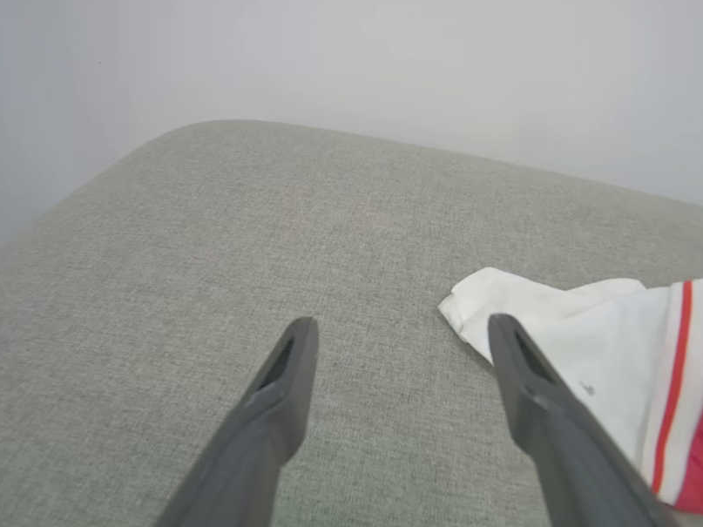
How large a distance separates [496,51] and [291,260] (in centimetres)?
35.1

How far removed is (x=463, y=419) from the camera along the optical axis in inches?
7.02

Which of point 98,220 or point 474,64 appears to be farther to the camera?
point 474,64

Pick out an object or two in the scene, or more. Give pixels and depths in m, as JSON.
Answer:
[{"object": "plain pale wall", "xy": [408, 41], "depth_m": 0.459}]

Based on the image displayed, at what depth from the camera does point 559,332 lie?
0.19 metres

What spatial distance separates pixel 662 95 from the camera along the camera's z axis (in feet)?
1.40

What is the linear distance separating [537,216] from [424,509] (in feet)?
0.69

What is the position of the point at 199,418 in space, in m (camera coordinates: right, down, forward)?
(-0.062, 0.064, 0.183)

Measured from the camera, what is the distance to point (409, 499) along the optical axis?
6.24 inches

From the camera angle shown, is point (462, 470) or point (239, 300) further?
point (239, 300)

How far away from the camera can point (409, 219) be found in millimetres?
285

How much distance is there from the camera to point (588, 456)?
60 millimetres

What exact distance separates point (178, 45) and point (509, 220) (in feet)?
1.52

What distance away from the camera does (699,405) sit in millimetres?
148

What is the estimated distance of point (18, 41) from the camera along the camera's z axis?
0.58 m

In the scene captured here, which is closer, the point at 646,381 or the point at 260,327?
the point at 646,381

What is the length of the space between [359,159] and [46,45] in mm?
496

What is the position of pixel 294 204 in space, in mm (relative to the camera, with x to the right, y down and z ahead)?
(-38, -40, 297)
